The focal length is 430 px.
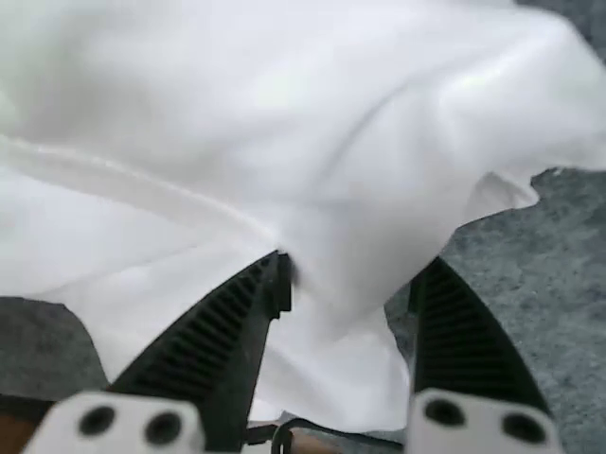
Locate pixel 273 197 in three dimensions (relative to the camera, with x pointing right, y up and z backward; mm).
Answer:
(-8, 7, -135)

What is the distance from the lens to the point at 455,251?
14.5 centimetres

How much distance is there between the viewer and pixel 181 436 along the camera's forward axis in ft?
0.235

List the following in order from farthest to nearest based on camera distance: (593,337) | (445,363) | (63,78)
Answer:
1. (593,337)
2. (63,78)
3. (445,363)

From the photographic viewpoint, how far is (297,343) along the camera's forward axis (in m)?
0.171

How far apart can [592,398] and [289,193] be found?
0.556 ft

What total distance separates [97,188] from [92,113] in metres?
0.028

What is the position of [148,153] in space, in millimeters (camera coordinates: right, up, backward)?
(-46, 20, -131)

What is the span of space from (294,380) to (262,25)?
0.143m

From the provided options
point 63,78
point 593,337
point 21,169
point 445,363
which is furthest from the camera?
point 593,337

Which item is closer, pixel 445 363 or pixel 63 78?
pixel 445 363

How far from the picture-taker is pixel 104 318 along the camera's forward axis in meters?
0.180

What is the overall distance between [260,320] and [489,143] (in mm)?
77

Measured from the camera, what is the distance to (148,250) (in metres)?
0.155

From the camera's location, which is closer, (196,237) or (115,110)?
(115,110)

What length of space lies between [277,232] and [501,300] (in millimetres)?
86

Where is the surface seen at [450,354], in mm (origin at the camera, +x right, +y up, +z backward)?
(31, -27, -89)

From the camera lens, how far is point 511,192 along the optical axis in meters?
0.124

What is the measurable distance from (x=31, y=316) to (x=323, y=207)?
0.145 metres

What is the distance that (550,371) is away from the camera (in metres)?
0.180

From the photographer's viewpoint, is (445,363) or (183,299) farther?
(183,299)

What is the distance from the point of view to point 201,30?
109mm

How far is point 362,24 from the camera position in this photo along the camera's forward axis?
103 millimetres
